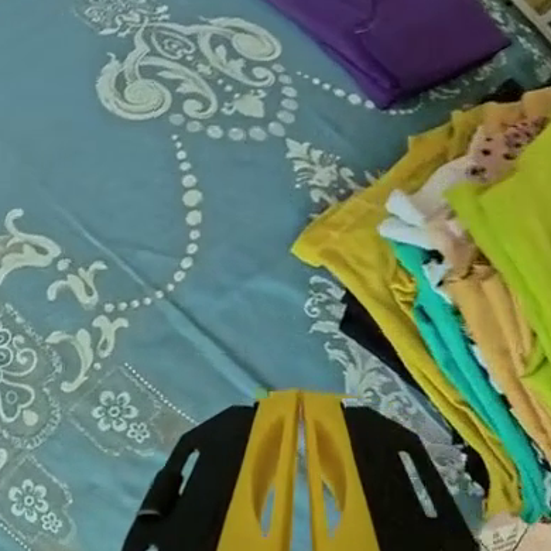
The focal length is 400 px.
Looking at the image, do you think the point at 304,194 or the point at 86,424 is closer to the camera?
the point at 86,424

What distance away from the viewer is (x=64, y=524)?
0.903ft

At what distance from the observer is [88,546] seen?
10.80 inches

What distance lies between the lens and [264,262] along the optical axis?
0.413 metres

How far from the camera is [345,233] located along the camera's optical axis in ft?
1.220

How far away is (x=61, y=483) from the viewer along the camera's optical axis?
28.8cm

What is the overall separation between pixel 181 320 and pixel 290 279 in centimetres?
11.8

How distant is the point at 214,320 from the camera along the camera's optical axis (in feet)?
1.243

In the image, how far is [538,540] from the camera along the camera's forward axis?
1055 millimetres

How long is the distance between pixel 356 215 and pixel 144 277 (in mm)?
207

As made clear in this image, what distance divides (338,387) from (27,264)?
0.329 meters

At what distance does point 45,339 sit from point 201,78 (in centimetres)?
34.6

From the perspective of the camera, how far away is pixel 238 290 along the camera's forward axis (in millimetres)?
396

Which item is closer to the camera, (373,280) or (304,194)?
(373,280)

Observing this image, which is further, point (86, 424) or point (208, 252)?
point (208, 252)

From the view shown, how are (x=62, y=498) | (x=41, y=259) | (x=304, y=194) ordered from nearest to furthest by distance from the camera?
(x=62, y=498), (x=41, y=259), (x=304, y=194)

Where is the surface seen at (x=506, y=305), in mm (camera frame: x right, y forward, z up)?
(157, 247, -12)

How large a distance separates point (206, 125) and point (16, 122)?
0.693ft

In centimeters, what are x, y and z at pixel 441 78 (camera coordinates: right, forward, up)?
(22.7, 53.3, 30.0)

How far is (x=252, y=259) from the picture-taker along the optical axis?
1.347 feet

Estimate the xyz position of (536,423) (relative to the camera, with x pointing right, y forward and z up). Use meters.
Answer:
(0.221, 0.273, -0.109)

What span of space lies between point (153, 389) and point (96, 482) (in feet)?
0.327

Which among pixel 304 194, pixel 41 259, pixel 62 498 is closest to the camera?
pixel 62 498
